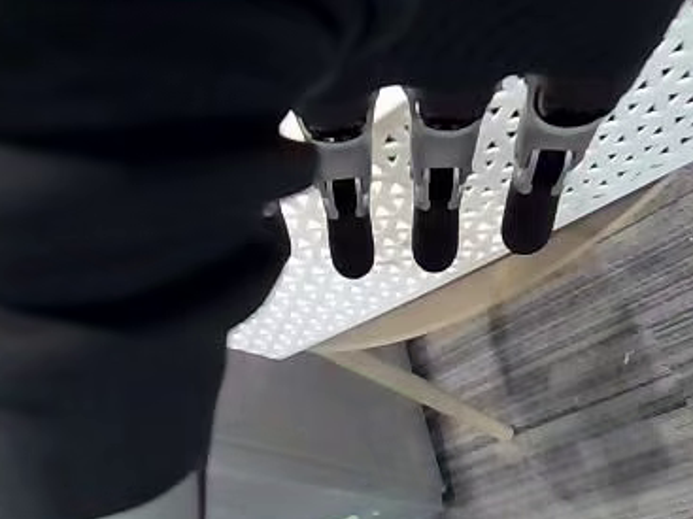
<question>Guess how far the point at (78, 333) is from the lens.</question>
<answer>9 centimeters, roughly.</answer>
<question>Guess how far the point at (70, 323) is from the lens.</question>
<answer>9 centimeters, roughly.</answer>
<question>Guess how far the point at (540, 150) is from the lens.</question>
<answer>18 centimeters, roughly.</answer>
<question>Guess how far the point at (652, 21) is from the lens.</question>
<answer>14 centimeters, roughly.</answer>
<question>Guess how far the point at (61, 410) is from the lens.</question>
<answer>11 centimeters, roughly.</answer>
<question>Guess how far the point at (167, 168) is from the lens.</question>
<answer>7 centimeters, roughly.</answer>
